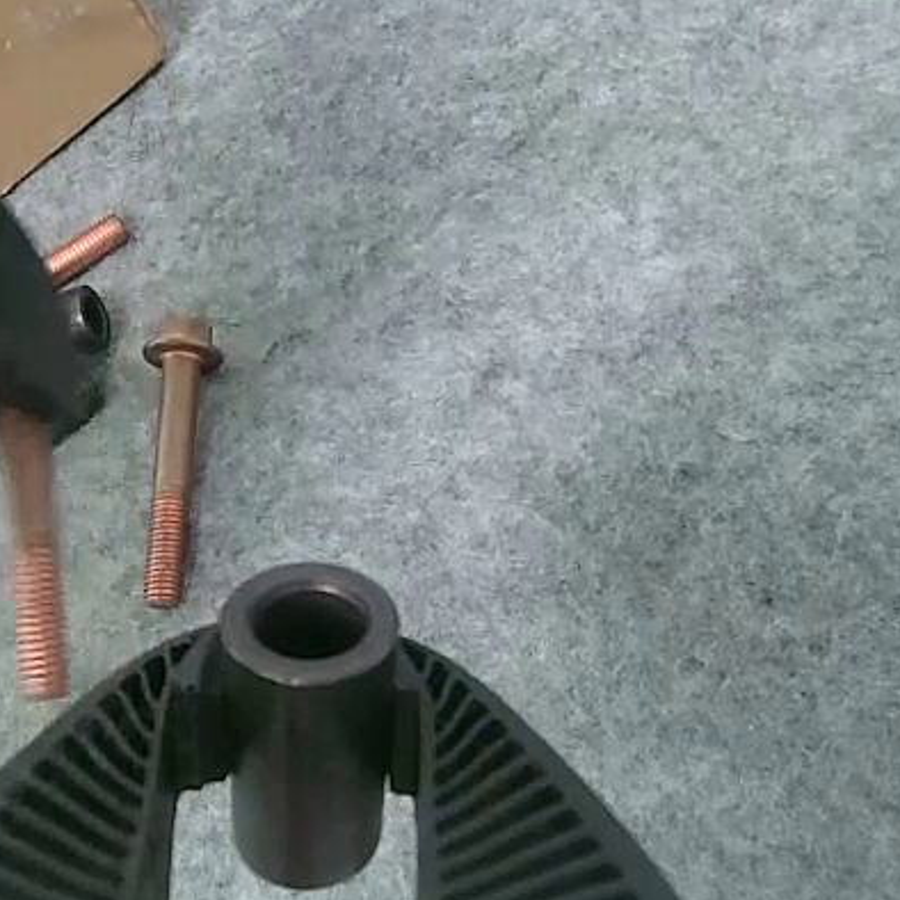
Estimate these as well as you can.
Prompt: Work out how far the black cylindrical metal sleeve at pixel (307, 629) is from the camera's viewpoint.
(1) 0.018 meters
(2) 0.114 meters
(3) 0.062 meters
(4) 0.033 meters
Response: 2

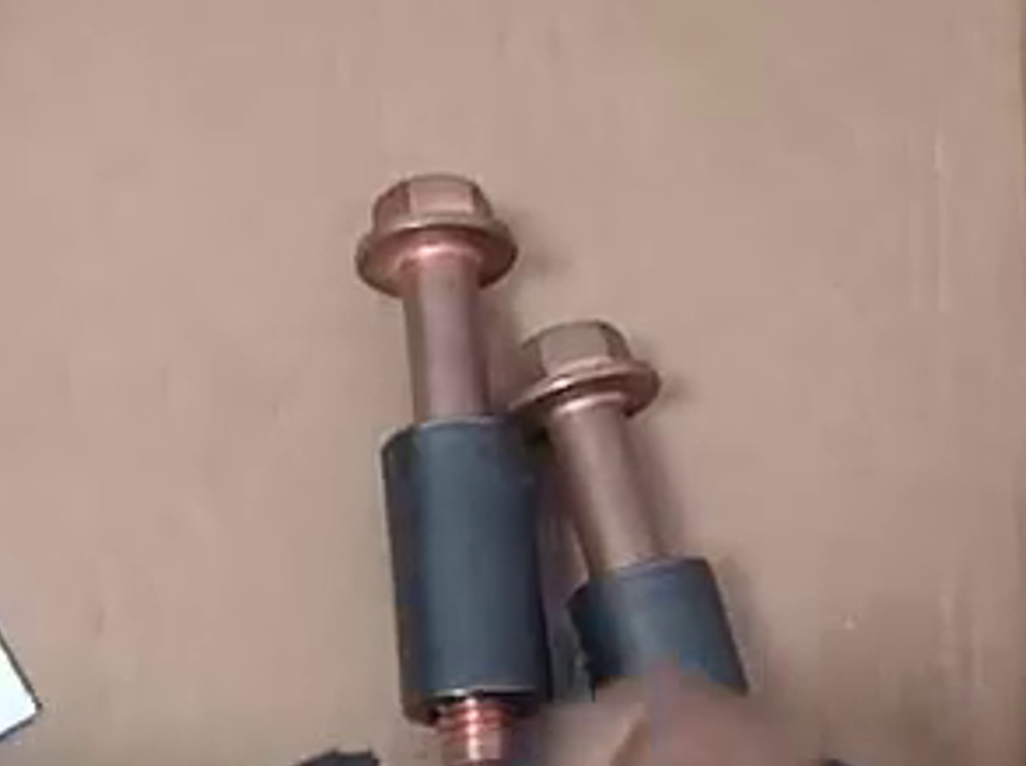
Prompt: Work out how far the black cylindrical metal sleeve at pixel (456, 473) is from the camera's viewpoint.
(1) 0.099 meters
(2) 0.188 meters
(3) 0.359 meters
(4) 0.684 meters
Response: 2

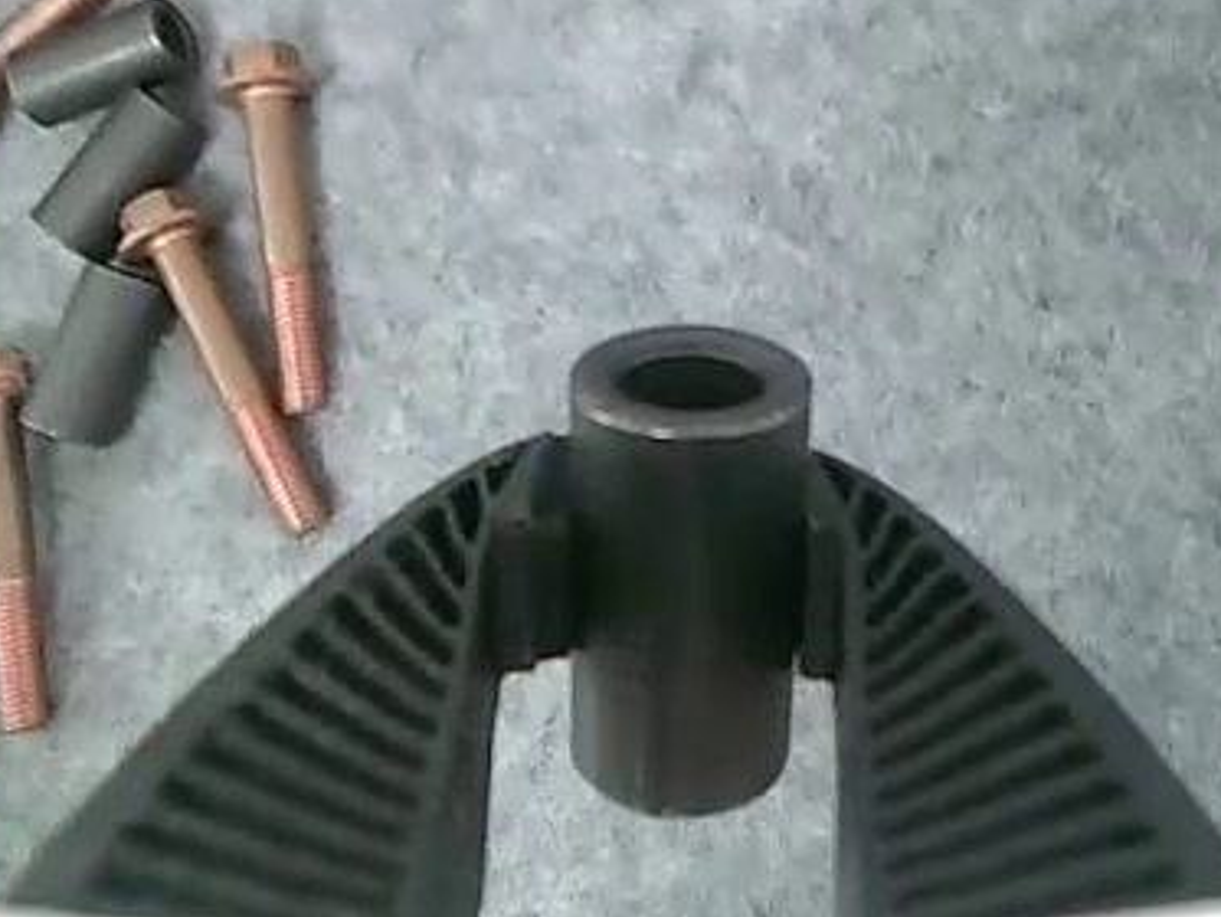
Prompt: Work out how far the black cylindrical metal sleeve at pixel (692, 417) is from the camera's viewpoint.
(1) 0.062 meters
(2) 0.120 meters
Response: 2

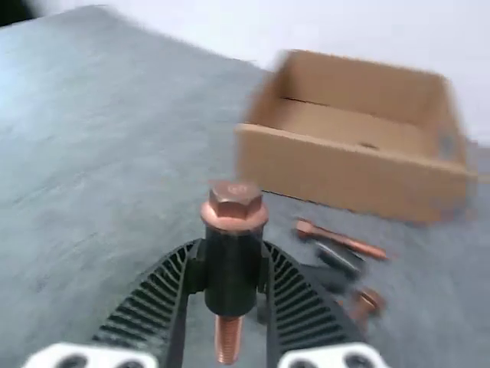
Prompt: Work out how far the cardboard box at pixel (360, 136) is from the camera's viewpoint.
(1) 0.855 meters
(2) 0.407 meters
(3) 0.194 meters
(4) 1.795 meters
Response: 2

